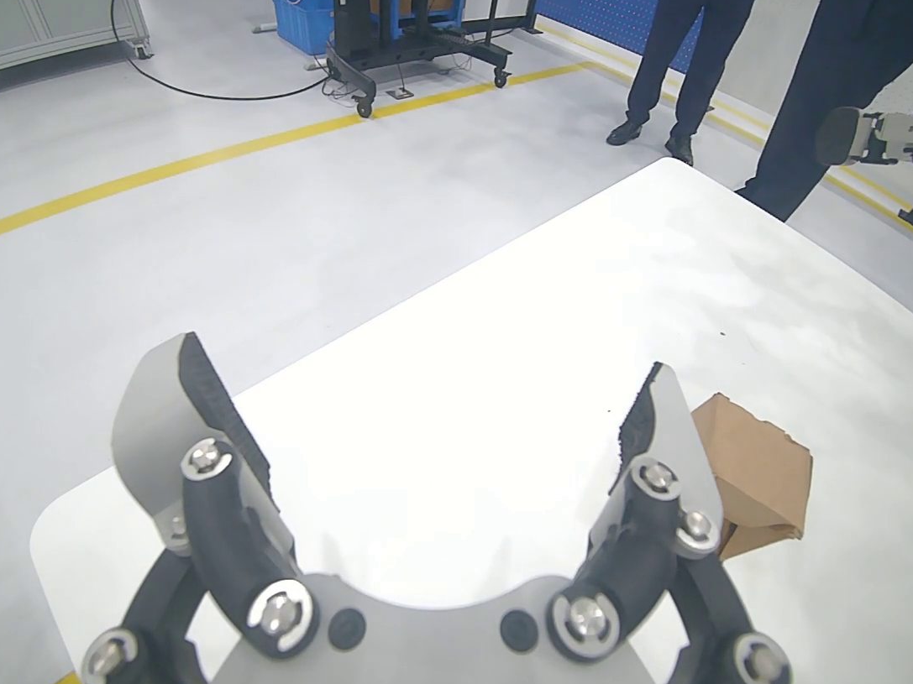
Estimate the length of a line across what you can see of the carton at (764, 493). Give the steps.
True size ≈ 9.3 cm
Opposite edges: (747, 410), (774, 542)
Apparent size = √((774 − 747)² + (542 − 410)²) = 135 px
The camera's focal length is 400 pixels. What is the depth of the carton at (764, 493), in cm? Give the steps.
Depth = focal length × true size ÷ apparent size = 400 × 9.3 ÷ 135 = 27.6 cm
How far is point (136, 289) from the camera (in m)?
1.156
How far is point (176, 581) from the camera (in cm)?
7.3
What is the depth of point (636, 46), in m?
2.715
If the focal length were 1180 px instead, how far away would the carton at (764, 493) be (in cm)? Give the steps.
Depth = focal length × true size ÷ apparent size = 1180 × 9.3 ÷ 135 = 81.3 cm
